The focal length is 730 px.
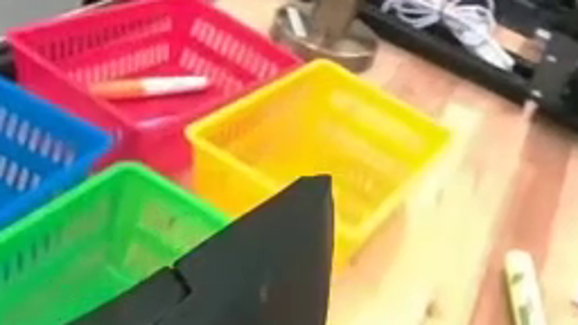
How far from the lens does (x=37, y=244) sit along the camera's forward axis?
340 millimetres

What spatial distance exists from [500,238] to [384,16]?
0.305 meters

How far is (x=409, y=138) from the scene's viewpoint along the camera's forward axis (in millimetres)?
499

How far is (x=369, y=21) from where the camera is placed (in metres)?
0.727

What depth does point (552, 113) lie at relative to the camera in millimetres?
668

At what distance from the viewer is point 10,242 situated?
324 millimetres

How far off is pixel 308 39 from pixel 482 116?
170 mm

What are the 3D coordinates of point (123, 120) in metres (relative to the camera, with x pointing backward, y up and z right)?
(-0.405, 0.023, -0.084)

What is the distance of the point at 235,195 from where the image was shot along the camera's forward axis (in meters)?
0.405

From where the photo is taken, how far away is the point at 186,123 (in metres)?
0.425

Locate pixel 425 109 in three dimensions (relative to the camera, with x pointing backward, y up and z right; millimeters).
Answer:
(-628, 46, 119)

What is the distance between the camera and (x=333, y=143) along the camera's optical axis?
52.9 centimetres

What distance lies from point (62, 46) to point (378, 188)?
22.1cm

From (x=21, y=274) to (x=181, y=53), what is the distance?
25.8 centimetres

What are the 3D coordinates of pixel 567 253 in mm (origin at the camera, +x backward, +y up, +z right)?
(-507, -66, 199)

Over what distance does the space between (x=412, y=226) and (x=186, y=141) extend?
0.159 meters

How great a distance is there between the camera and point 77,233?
0.363m

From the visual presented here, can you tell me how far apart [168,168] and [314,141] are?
0.127 m
